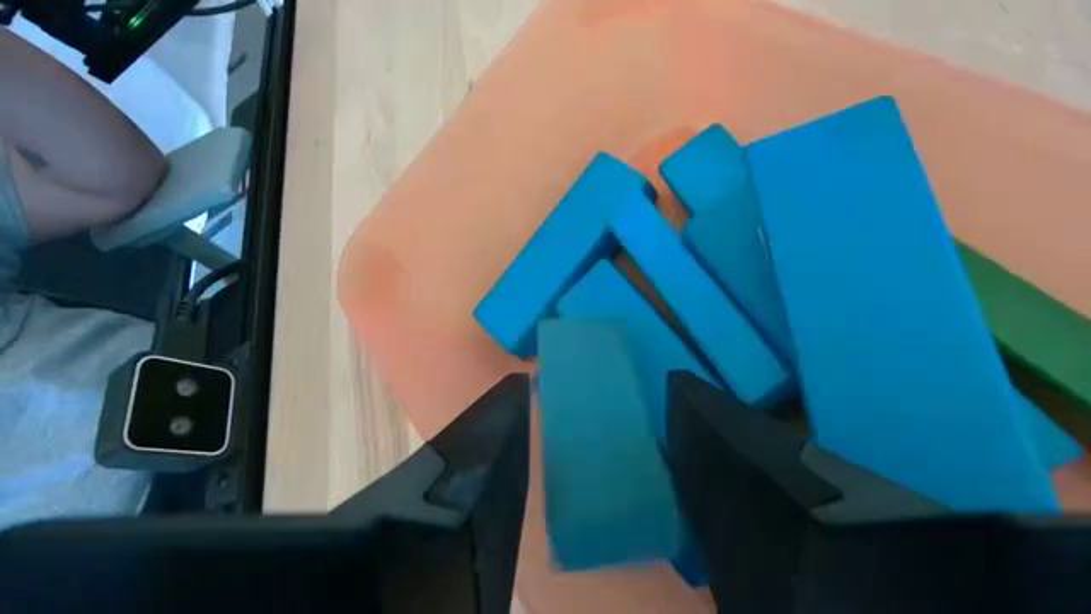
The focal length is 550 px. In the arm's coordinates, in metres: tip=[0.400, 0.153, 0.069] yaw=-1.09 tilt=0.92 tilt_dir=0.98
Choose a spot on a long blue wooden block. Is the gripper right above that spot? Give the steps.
Long blue wooden block: at (597, 447)
Going straight down, the gripper lands at: (601, 403)
Offset right in the image ≈ 0.000 m
Offset up in the image ≈ -0.009 m
Image right, in the arm's axes = (cos(yaw), sin(yaw)) = (cos(-1.09), sin(-1.09)) = (0.462, -0.887)
Image up, in the arm's axes = (-sin(yaw), cos(yaw)) = (0.887, 0.462)
Move = offset right × image right + offset up × image up = 0.000 × (0.462, -0.887) + (-0.009) × (0.887, 0.462) = (-0.008, -0.004) m
New position = tip + move = (0.400, 0.153) + (-0.008, -0.004) = (0.392, 0.149) m
Distance to move = √((-0.008)² + (-0.004)²) = 0.009 m
Lined up (within 0.02 m)? 0.009 < 0.02, so yes
